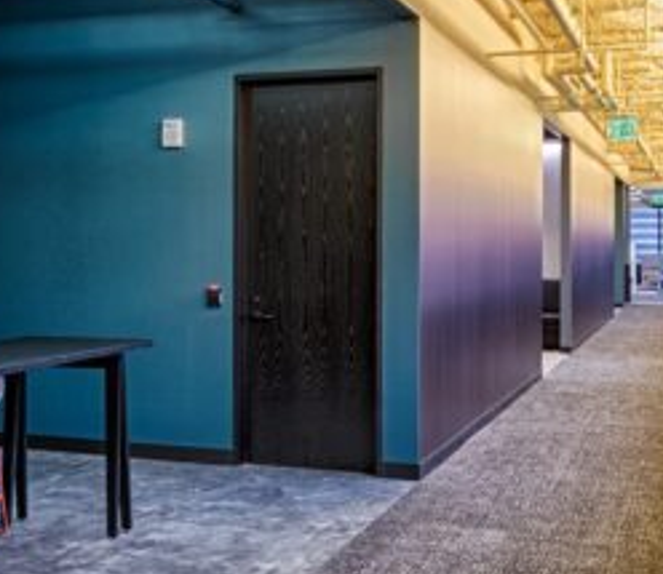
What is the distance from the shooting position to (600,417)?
8.67 m

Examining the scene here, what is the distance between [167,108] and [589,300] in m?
10.9

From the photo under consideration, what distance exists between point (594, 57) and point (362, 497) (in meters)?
4.62

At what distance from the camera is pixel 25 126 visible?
23.2 ft

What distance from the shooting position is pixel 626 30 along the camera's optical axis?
29.8ft

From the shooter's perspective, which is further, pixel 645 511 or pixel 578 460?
pixel 578 460

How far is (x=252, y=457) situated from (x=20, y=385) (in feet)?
6.45

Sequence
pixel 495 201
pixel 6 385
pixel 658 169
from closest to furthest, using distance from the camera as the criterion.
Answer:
pixel 6 385
pixel 495 201
pixel 658 169

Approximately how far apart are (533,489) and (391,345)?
110cm

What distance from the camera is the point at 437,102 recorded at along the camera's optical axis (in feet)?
22.8

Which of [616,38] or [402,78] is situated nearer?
[402,78]

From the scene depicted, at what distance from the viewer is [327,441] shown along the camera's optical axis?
6695 mm

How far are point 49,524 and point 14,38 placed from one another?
341 centimetres

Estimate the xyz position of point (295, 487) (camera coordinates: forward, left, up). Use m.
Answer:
(6.18, 0.20, -1.09)

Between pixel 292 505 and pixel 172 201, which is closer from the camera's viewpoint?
pixel 292 505

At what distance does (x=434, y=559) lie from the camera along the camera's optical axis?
4686 millimetres

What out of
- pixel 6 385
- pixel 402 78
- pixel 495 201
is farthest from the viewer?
pixel 495 201

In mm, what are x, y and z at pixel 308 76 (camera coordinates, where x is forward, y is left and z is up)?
(6612, 141, 1226)

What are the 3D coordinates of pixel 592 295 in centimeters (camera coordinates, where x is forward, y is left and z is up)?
(1707, -374, -12)

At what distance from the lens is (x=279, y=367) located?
6757mm

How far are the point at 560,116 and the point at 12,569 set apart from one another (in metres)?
9.58

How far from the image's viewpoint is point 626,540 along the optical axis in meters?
5.03

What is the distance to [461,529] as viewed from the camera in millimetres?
5220
